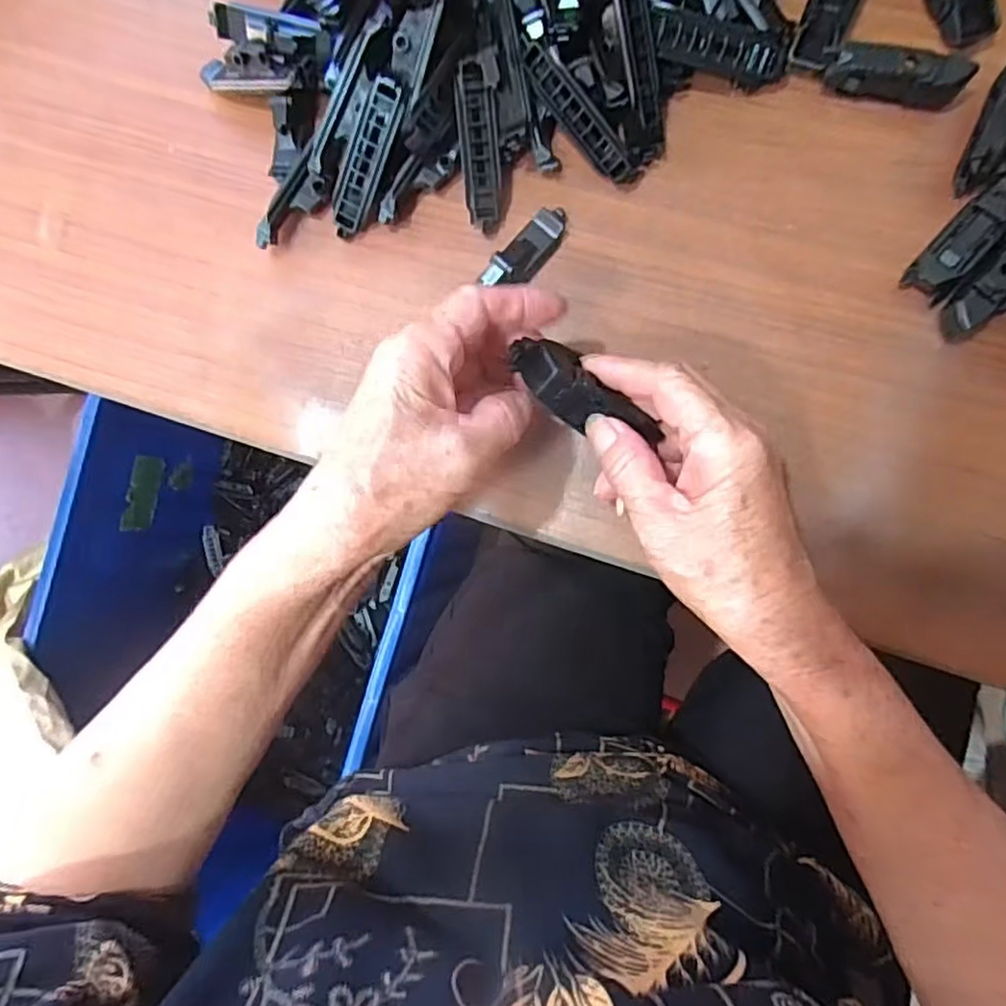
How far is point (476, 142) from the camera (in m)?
0.328
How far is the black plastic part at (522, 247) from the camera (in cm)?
33.5
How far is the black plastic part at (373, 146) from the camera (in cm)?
33.6
